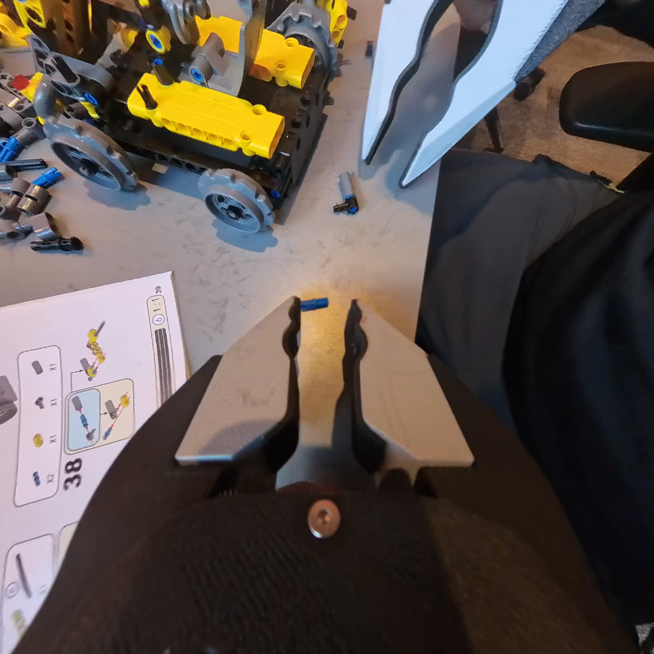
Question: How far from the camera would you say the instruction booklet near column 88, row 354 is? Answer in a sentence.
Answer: It's roughly 14.1 cm from the lens.

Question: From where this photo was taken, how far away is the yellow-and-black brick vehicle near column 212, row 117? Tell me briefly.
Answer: Depth: 13.3 cm.

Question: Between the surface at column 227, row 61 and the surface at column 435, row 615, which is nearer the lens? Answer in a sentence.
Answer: It looks like the surface at column 435, row 615 is nearer.

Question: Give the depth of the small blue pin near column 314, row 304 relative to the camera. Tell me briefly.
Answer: 15.5 cm, roughly.

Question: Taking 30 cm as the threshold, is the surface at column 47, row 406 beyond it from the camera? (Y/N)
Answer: N

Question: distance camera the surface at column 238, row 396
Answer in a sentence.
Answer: The surface at column 238, row 396 sits about 7.9 cm away.

